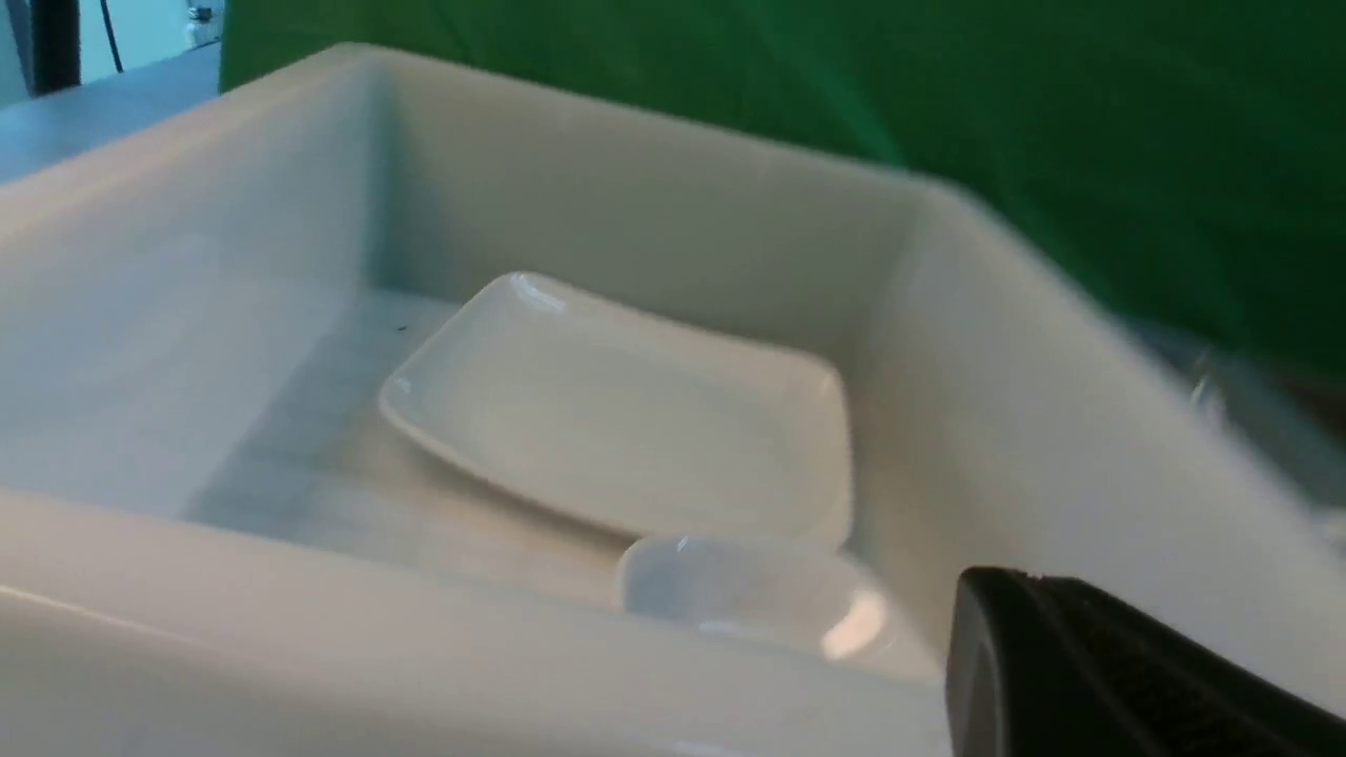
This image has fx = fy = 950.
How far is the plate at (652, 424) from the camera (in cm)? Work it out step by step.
Physical size ≈ 23.6 cm
Edges: (414, 354), (851, 483)
Apparent size = sqrt((851 - 414)^2 + (483 - 354)^2) = 456 px
Distance from the camera = focal length * physical size / apparent size = 950 * 23.6 / 456 = 49.2 cm
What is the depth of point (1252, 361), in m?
0.680
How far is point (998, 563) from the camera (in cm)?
41.7
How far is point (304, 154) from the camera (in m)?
0.448
